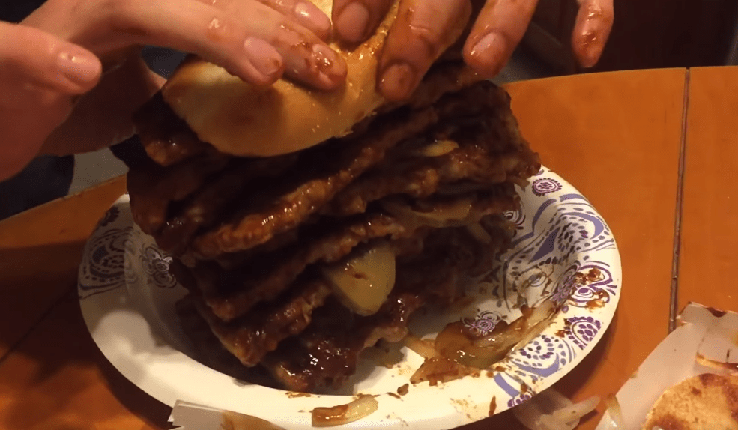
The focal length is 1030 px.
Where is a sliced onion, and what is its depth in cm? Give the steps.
Location: (434, 215)
Edges: (384, 207), (468, 214)
Size in pixels = √((468 − 384)² + (214 − 207)²) = 84 px
Physical size ≈ 3.2 cm
Depth = focal length × physical size / size in pixels = 1030 × 3.2 / 84 = 39.2 cm
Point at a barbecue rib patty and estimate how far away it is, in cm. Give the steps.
Location: (332, 222)
Edges: (173, 273), (539, 162)
Size in pixels = √((539 − 173)² + (273 − 162)²) = 382 px
Physical size ≈ 13.9 cm
Depth = focal length × physical size / size in pixels = 1030 × 13.9 / 382 = 37.5 cm
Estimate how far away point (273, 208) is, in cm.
35.0
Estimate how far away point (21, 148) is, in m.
0.340
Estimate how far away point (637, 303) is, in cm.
41.0
